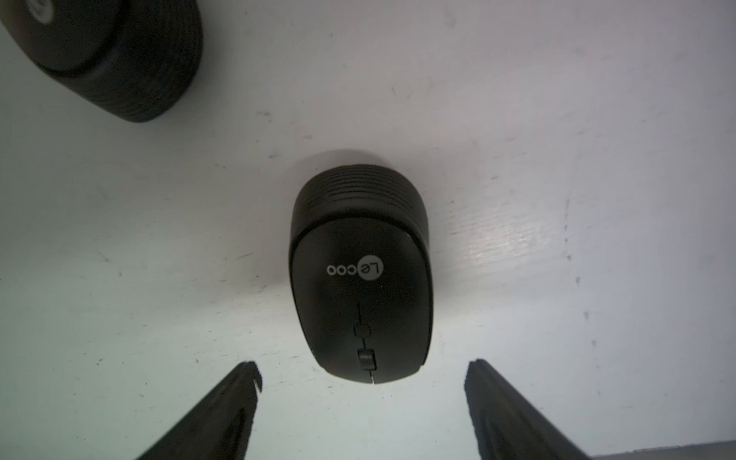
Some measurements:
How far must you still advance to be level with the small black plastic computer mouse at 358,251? Around 16 mm
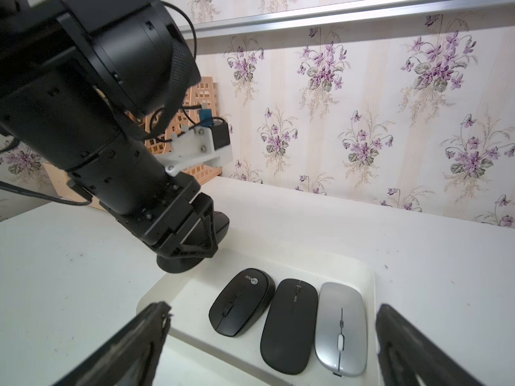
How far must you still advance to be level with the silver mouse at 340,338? Around 90 mm
